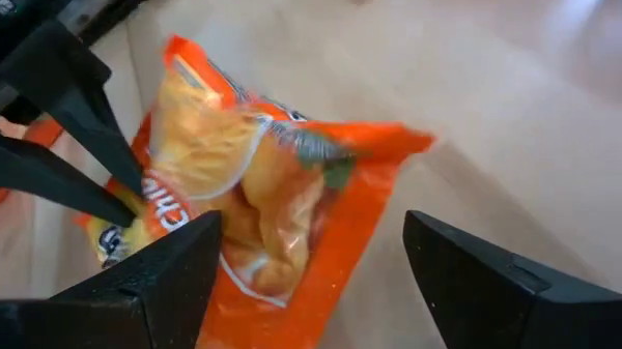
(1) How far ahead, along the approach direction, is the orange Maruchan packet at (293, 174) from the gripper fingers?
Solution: Around 0.7 cm.
